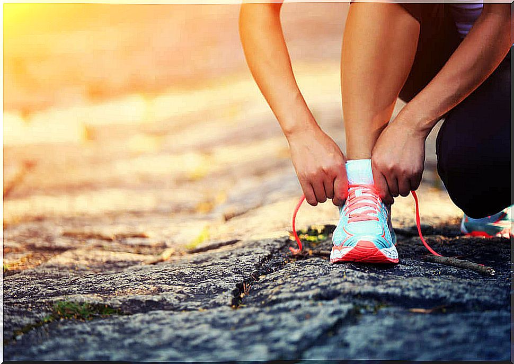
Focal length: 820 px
* **true width of the running shoe at 364,229:** 0.3 feet
